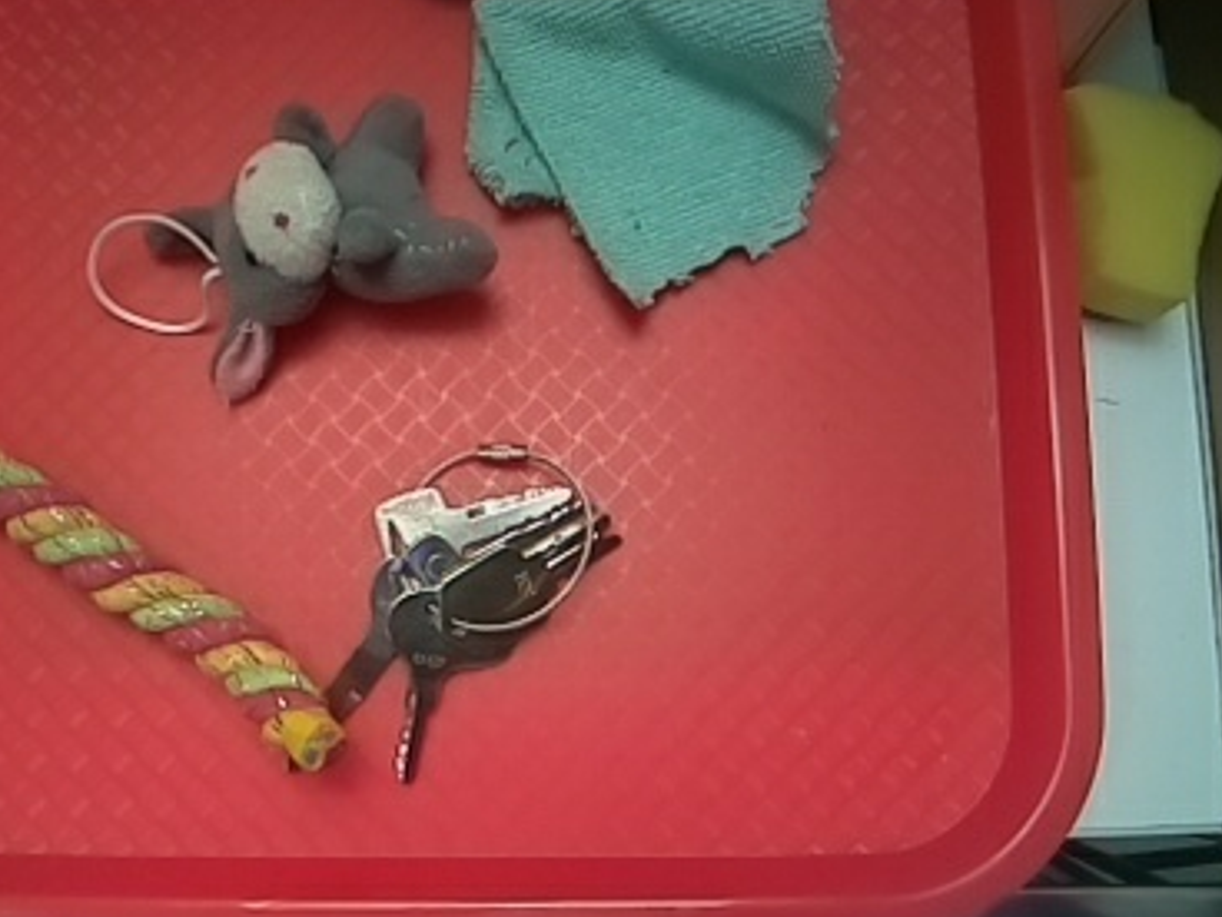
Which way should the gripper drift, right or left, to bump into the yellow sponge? right
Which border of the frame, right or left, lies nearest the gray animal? left
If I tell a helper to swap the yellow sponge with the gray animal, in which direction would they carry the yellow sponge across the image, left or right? left
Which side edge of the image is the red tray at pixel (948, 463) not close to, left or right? left
